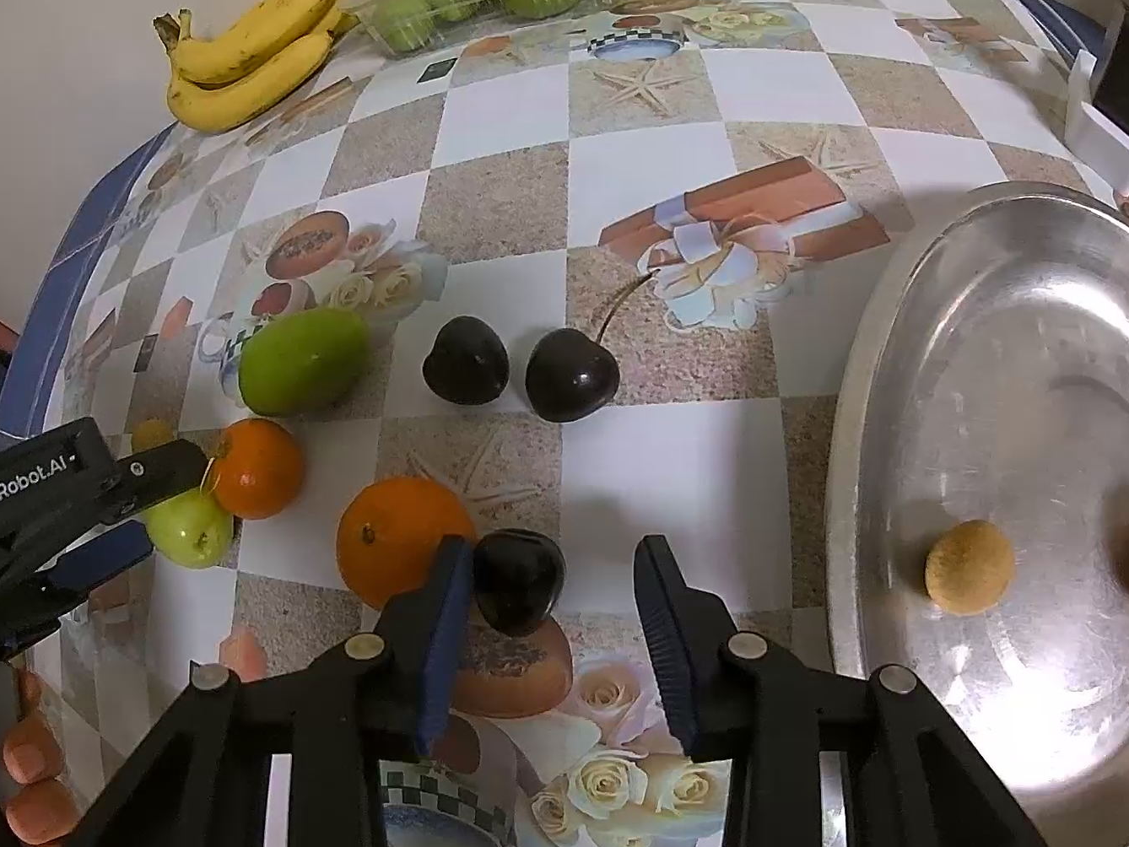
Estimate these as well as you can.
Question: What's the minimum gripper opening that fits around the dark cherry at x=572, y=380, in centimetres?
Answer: roughly 2.6 centimetres

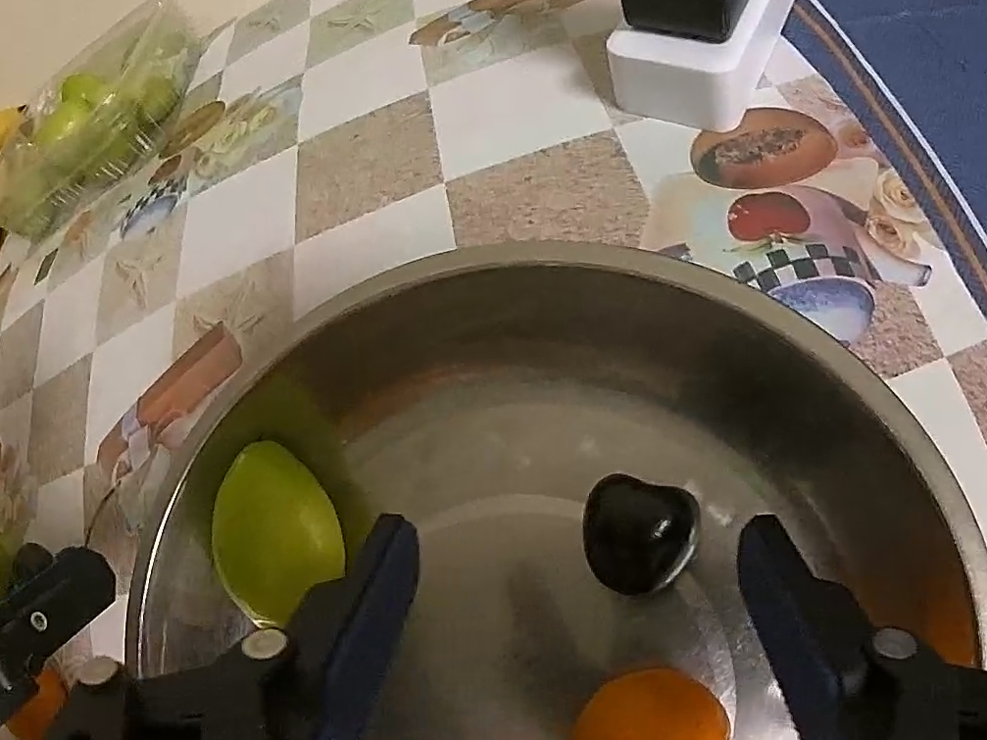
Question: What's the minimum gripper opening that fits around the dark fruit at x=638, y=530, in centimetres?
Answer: roughly 2.7 centimetres

